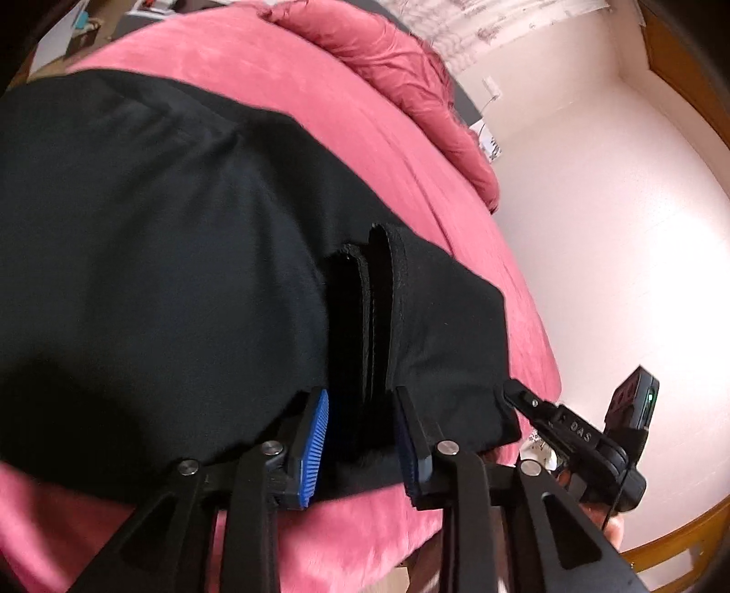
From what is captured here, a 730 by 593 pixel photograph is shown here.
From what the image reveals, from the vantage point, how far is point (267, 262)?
5.96 inches

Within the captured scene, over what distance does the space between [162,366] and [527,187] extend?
9.673 feet

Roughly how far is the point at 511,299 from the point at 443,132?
98.0 centimetres

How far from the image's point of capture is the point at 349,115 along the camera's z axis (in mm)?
405

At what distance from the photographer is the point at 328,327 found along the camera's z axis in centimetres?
16.2

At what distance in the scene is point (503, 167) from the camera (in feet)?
7.751

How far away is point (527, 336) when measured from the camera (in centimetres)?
66.9

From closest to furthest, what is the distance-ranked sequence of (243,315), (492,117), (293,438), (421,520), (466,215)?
(293,438)
(243,315)
(421,520)
(466,215)
(492,117)

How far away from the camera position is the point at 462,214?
671 millimetres

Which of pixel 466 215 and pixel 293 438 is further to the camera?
pixel 466 215

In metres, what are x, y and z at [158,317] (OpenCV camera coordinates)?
(-0.089, -0.001, 0.100)

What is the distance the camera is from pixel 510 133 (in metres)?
2.226

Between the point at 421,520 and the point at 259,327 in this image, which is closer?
the point at 259,327

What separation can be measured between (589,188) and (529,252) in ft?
2.935

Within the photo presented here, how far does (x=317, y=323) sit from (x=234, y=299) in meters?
0.049

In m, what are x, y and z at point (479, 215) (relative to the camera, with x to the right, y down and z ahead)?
(0.442, -0.390, 0.953)

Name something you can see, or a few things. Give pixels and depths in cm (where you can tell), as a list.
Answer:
- pink bed cover [283, 91]: 27.9 cm
- bunched pink duvet [410, 73]
- pale floor [615, 227]

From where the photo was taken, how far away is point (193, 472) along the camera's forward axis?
0.064 meters
